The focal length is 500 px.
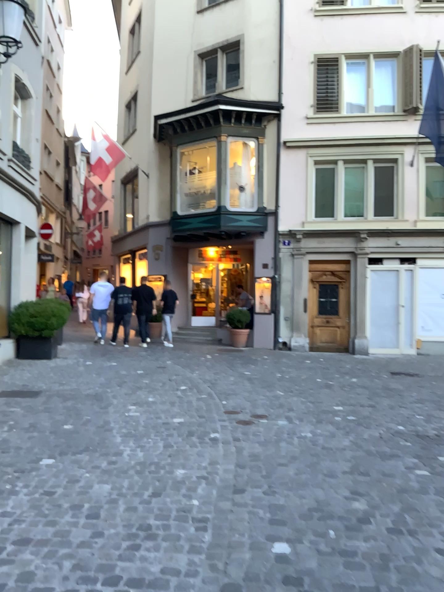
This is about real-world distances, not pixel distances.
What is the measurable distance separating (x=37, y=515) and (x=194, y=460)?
139 centimetres

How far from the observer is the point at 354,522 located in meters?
2.87

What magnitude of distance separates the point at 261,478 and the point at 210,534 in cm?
95

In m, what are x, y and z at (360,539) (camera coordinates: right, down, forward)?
(0.75, 1.34, 2.67)

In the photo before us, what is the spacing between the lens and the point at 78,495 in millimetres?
3199

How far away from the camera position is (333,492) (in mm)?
3330

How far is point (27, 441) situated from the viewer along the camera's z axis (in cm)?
434

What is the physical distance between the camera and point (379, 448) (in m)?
4.32

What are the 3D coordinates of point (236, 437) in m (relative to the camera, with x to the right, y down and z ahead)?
(0.14, 1.39, 4.71)

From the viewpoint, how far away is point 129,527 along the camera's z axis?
9.07 ft

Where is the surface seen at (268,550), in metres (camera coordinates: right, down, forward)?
(0.24, 1.33, 2.55)

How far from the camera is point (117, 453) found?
4.09m

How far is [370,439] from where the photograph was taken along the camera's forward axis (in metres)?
4.61

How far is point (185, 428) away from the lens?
4988 millimetres
